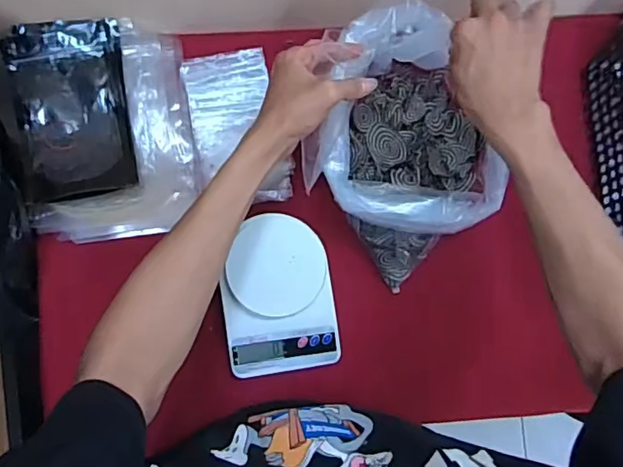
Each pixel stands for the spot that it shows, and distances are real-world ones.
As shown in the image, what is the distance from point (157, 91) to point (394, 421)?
456 mm

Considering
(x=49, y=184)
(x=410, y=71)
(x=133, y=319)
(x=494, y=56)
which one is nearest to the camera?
(x=133, y=319)

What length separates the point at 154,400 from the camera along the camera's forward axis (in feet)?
1.452

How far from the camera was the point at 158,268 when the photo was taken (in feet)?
1.489

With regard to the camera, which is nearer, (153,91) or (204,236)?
(204,236)

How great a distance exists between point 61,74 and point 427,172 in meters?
0.439

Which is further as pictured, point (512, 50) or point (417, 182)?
point (417, 182)

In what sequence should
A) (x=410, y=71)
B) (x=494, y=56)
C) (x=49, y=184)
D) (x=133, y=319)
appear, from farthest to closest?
(x=410, y=71) → (x=49, y=184) → (x=494, y=56) → (x=133, y=319)

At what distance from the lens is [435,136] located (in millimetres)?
669

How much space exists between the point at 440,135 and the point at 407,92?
0.224 ft

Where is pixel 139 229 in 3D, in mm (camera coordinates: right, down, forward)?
(-206, -4, 641)

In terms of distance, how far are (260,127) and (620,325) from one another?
0.344 m

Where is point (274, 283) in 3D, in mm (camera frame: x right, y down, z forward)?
(-44, 59, 632)

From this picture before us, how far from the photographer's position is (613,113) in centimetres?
64.9

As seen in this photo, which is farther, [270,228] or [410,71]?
[410,71]

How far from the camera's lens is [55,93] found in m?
0.622

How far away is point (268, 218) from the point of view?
62.5 cm

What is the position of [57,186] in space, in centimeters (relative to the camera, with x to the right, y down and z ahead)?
(-28.6, -5.3, 60.5)

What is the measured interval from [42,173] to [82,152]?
5.0cm

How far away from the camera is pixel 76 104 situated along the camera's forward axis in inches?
24.64

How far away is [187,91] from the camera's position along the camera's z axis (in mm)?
661

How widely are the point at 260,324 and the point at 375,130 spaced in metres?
0.270

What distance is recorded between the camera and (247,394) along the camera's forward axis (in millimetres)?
640
